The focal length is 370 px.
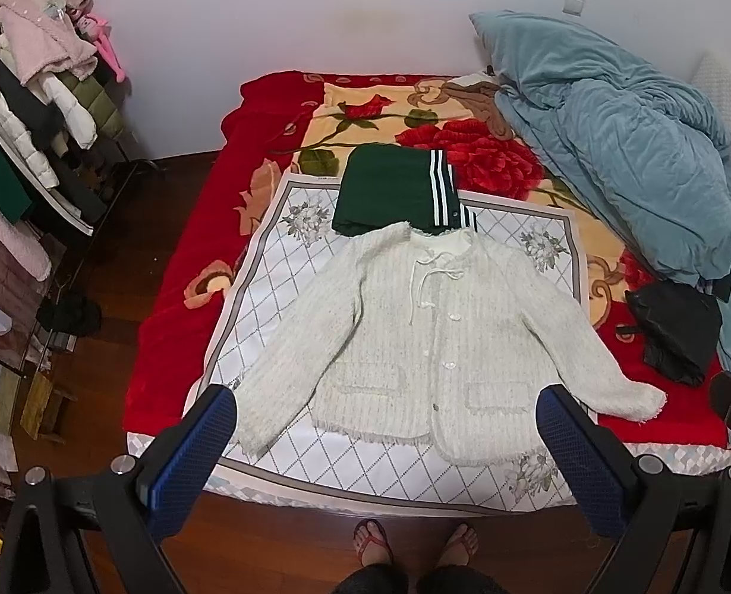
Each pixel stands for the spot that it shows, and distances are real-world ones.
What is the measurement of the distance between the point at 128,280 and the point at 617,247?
175.8cm

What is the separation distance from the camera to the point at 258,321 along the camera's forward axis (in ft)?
2.555

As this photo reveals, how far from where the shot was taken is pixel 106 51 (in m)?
0.939

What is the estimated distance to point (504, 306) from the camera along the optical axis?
760mm

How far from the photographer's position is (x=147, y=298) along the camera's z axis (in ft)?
4.208

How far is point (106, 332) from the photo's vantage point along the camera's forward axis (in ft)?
4.039

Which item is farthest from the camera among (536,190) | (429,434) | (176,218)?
(176,218)

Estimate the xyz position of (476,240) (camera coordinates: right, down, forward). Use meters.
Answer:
(0.252, -0.127, 0.802)

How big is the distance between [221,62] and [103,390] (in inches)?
53.12

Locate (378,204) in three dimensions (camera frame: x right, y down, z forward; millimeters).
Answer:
(29, -213, 834)

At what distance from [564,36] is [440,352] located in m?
0.995

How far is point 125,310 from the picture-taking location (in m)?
1.267

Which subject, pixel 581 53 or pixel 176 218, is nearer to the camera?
pixel 581 53

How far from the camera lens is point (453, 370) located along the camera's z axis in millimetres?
708

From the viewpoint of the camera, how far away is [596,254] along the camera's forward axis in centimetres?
79.8

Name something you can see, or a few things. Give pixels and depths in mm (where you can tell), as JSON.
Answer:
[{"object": "black garment", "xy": [673, 329], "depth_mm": 635}, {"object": "white fuzzy cardigan", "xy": [429, 341], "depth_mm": 742}, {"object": "red floral blanket", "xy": [192, 245], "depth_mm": 880}, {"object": "rumpled blue quilt", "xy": [637, 162], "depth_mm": 674}, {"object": "white patterned cloth", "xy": [275, 281], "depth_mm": 824}, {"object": "clothes rack", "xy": [19, 126]}]

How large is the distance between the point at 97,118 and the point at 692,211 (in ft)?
6.442

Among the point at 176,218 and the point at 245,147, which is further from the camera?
the point at 176,218
